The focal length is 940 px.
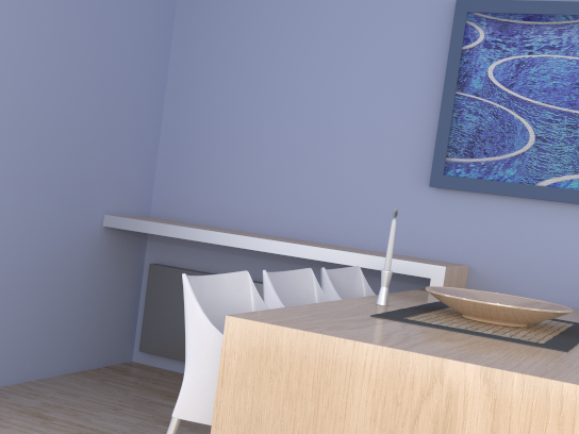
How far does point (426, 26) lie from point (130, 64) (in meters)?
1.53

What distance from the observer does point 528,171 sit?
4479 millimetres

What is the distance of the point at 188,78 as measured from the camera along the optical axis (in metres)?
5.28

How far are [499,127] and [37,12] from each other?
7.21 feet

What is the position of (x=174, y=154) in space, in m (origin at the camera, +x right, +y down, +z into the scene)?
(-0.65, -0.35, 5.30)

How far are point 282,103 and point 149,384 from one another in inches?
64.4

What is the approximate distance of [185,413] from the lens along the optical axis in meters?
2.75

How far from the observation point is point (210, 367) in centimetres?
272

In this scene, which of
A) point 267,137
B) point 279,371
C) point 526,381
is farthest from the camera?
point 267,137

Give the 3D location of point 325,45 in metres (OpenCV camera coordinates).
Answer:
(0.18, -0.89, 4.97)

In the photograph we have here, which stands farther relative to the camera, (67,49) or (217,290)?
(67,49)

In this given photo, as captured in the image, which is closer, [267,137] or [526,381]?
[526,381]

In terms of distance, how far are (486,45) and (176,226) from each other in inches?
68.2

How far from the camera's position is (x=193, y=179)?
5249 millimetres

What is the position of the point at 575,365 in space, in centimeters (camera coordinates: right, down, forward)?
(74, 39, 250)

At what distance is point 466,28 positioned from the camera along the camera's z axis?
4.61 meters

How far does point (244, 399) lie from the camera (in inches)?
98.6

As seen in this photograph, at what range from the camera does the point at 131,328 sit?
5.31 meters

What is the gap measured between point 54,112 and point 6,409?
1.42m

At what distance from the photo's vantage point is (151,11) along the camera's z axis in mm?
5105

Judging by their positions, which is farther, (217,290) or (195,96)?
(195,96)

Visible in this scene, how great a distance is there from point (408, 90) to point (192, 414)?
8.30ft

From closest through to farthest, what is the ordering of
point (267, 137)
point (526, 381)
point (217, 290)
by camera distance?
point (526, 381) < point (217, 290) < point (267, 137)
